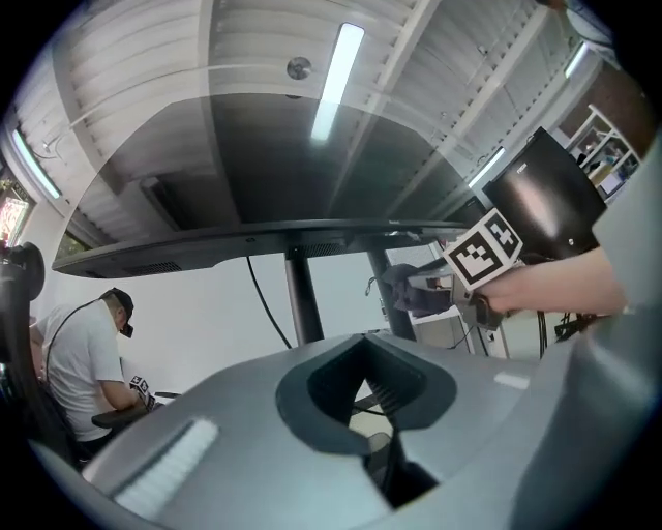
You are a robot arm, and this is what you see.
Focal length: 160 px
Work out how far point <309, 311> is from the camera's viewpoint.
28 cm or so.

